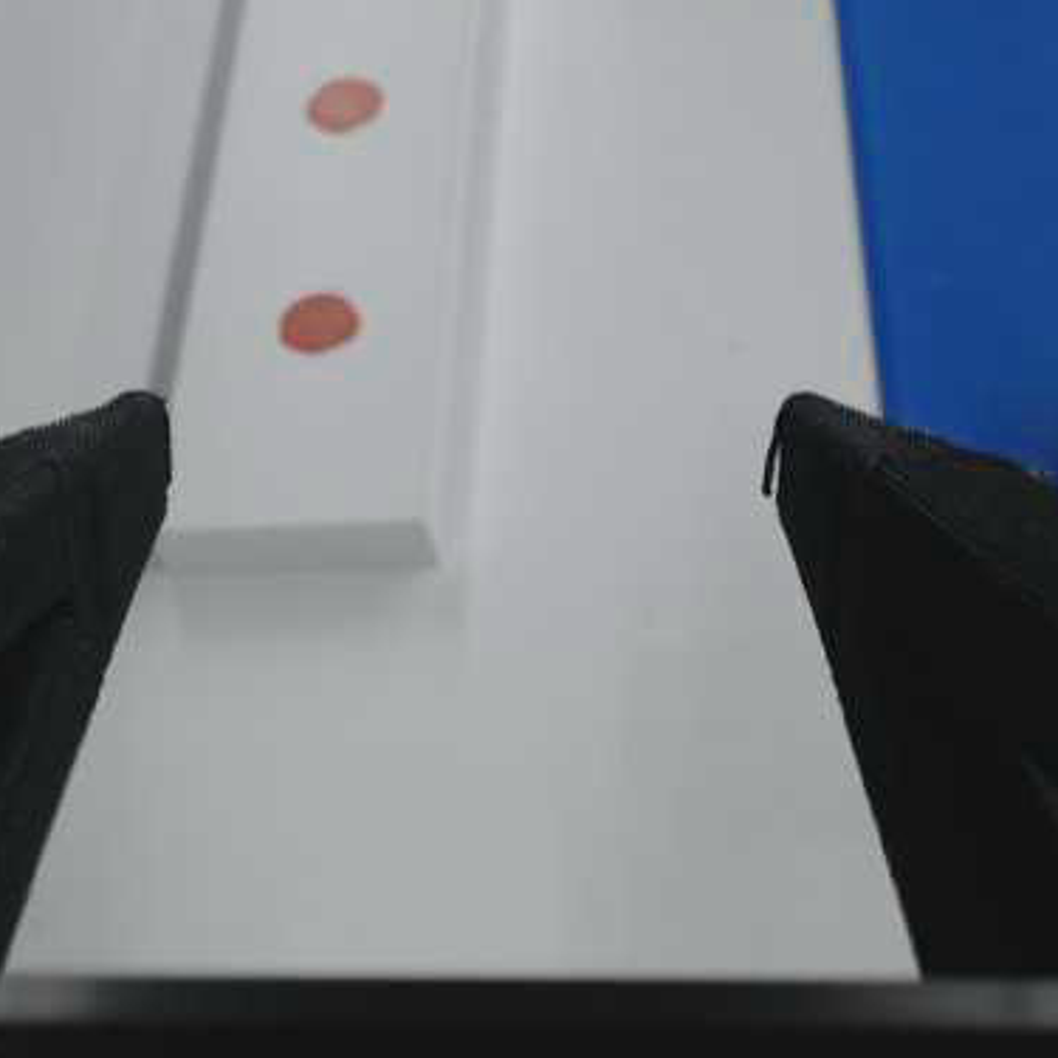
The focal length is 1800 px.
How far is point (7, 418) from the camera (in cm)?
40.2
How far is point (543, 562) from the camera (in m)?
0.36
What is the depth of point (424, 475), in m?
0.35
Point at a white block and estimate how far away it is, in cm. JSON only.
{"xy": [320, 458], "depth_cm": 35.7}
